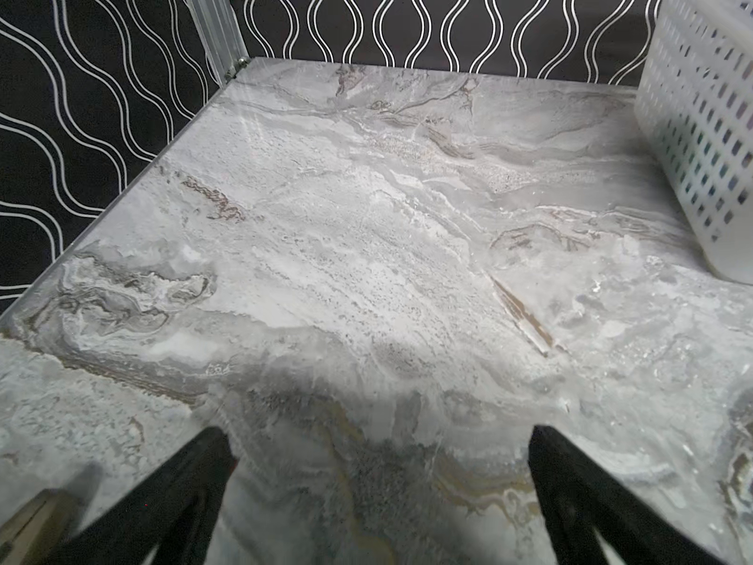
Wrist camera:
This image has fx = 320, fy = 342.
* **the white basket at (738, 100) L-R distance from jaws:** right 19 centimeters
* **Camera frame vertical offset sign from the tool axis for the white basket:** up
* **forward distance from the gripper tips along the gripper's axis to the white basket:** 13 centimeters
